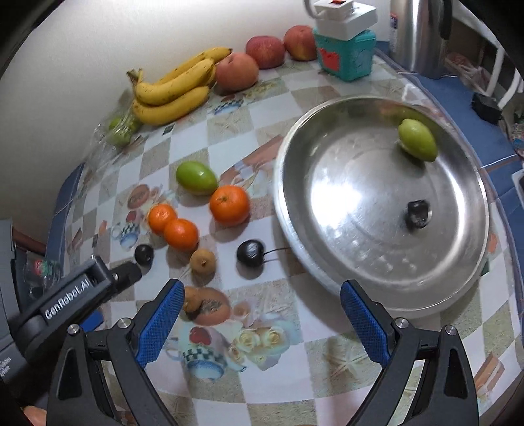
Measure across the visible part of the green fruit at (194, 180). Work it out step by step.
Real span ≈ 3.4 cm
Opposite edges: (186, 190), (207, 167)
Span in the image = √((207 - 186)² + (190 - 167)²) = 31 px
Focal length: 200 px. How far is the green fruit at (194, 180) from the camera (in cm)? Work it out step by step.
Distance = focal length × real span / span in the image = 200 × 3.4 / 31 = 21.9 cm
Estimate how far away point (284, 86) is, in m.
0.255
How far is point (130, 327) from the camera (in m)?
0.062
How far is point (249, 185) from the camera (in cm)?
21.3
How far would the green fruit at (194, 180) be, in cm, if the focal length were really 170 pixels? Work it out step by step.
Distance = focal length × real span / span in the image = 170 × 3.4 / 31 = 18.6 cm
